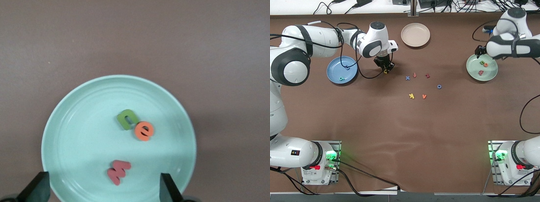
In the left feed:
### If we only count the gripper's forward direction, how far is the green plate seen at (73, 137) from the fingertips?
97 millimeters

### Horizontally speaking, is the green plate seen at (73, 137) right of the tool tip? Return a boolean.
false

